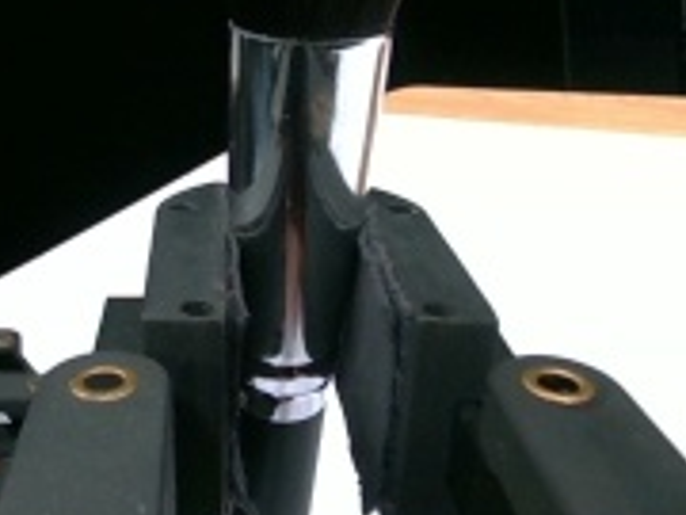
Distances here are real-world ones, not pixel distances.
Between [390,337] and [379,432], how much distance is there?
1.1 centimetres

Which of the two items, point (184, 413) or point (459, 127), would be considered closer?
point (184, 413)

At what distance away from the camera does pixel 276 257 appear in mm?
93

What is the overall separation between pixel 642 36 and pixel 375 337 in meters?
1.58

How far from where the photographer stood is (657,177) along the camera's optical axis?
0.43 meters

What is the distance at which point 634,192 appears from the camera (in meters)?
0.42

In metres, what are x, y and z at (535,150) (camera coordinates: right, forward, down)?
(0.105, 0.486, -0.061)

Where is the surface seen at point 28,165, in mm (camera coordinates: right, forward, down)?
(-457, 1147, -133)

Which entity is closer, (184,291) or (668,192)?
(184,291)

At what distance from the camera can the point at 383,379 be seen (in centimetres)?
8.5

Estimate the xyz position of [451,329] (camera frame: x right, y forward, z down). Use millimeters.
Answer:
(10, 79, 7)

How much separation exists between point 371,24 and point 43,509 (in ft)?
0.18

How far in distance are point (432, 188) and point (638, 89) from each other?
48.85 inches

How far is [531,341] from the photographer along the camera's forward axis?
1.083 ft

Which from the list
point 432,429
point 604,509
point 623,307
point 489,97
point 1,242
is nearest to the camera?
point 604,509

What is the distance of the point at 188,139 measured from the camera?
134.3cm

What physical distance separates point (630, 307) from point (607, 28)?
1318 mm

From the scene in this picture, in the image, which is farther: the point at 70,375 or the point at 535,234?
the point at 535,234

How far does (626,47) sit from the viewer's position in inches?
60.93

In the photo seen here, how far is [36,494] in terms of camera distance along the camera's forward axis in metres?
0.06

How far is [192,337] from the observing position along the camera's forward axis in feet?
0.25

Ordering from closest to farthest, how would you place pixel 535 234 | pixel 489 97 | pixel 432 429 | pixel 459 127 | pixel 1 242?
pixel 432 429
pixel 535 234
pixel 459 127
pixel 489 97
pixel 1 242

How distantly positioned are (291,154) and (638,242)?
1.037ft
